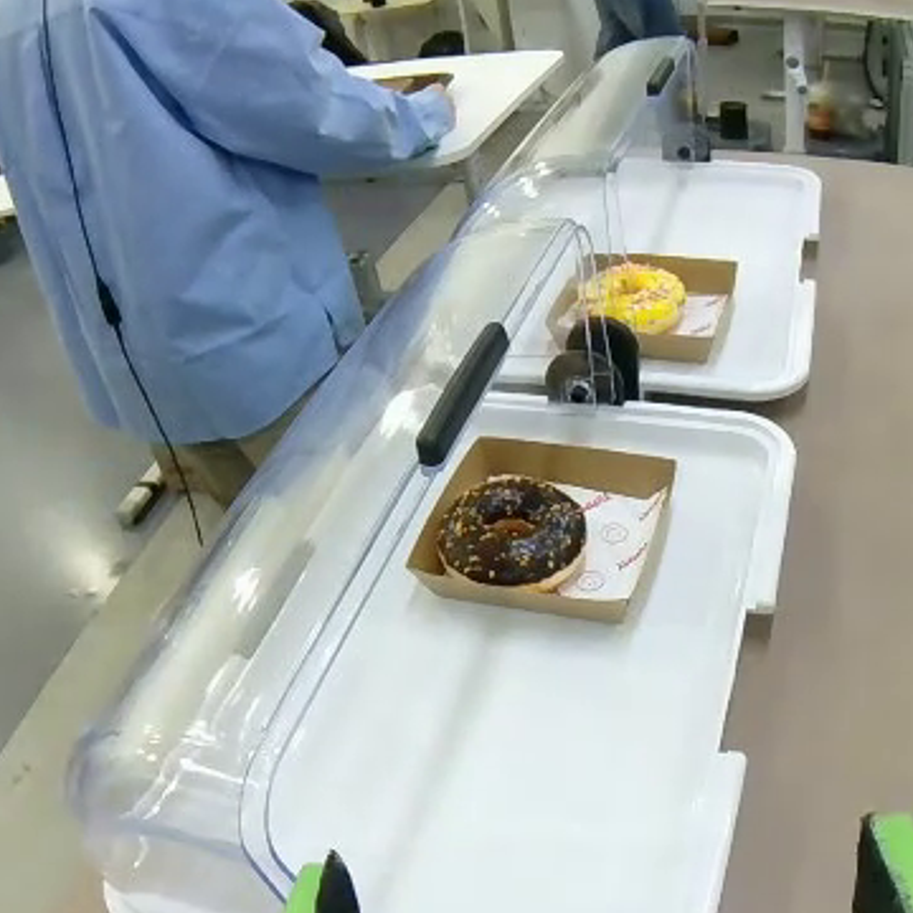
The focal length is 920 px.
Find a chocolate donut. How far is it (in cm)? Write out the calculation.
Position in the image: (516, 533)
Edges: (442, 522), (585, 541)
Size in the image = sqrt((585 - 442)^2 + (541 - 522)^2) = 144 px
True size: about 9.0 cm
Depth = focal length * true size / size in the image = 920 * 9.0 / 144 = 57.5 cm
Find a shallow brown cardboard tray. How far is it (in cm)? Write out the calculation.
Position in the image: (630, 475)
Edges: (436, 509), (664, 544)
Size in the image = sqrt((664 - 436)^2 + (544 - 509)^2) = 231 px
True size: about 14.5 cm
Depth = focal length * true size / size in the image = 920 * 14.5 / 231 = 57.7 cm
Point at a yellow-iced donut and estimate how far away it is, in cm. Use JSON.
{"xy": [635, 292], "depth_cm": 75.0}
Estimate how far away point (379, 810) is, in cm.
46.9
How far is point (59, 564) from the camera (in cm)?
205.3
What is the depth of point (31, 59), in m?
0.622
